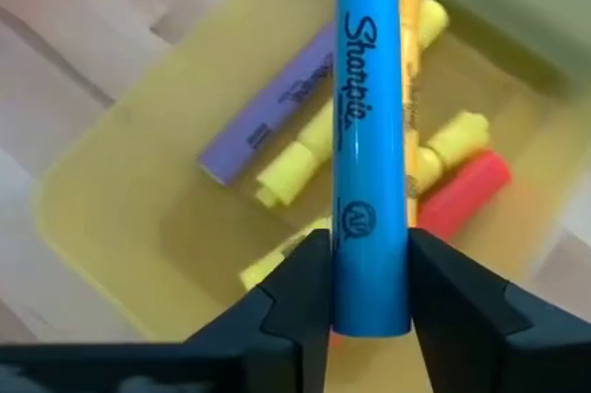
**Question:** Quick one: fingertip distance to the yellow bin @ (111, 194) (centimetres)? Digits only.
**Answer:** 13.7

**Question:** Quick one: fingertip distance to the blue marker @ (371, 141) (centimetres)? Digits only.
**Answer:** 2.8

